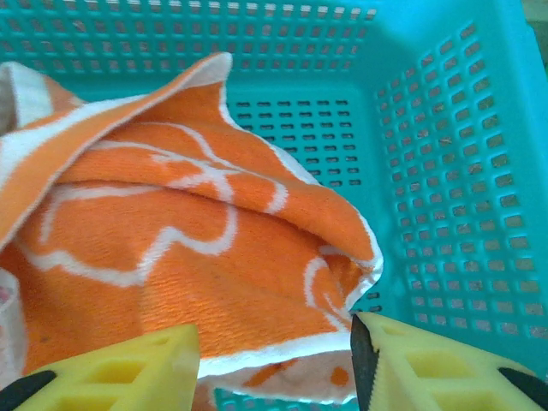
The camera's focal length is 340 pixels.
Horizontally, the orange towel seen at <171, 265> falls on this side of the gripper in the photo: left
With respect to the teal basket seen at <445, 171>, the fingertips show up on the left side of the frame.
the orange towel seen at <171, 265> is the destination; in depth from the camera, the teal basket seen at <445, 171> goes closer
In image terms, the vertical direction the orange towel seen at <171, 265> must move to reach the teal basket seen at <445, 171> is up.
